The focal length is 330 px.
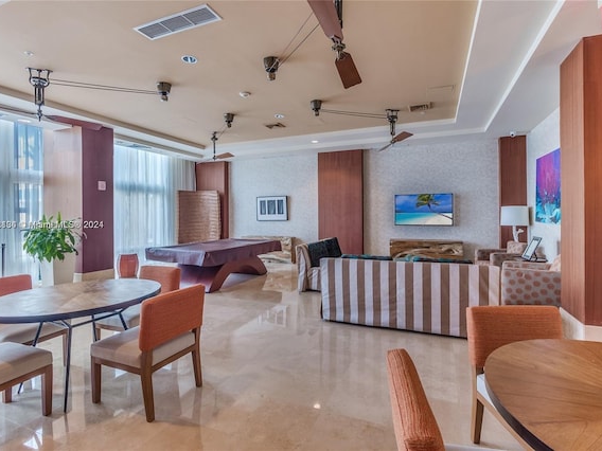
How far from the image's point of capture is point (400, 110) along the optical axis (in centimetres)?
525

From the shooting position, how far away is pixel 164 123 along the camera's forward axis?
597 cm

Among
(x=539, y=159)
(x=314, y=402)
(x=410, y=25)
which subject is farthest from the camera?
(x=539, y=159)

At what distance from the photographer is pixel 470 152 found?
22.0 ft

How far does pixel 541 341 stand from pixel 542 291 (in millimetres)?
1884

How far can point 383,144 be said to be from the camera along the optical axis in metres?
7.04

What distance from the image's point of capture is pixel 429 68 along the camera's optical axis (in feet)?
12.2

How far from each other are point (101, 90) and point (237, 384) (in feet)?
13.7

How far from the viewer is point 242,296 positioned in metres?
5.14

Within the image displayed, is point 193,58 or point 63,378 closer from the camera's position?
point 63,378

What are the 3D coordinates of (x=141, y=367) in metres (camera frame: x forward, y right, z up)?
(2.04, -0.99, -0.89)

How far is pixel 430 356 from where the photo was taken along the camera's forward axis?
2965 millimetres

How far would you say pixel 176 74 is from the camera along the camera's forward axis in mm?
3886

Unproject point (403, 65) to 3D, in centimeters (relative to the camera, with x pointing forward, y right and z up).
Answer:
(364, 115, 181)

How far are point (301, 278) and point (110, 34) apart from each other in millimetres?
3961

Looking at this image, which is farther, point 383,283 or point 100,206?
point 100,206

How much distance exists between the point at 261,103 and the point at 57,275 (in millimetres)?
4458

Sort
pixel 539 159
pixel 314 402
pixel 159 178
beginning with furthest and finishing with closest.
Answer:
1. pixel 159 178
2. pixel 539 159
3. pixel 314 402

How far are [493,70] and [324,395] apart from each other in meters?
3.55

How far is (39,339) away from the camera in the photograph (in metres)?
2.43

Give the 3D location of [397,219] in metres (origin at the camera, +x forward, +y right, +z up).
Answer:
(7.28, 2.19, 0.13)

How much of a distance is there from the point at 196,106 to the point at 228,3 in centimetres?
266

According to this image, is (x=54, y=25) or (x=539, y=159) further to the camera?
(x=539, y=159)
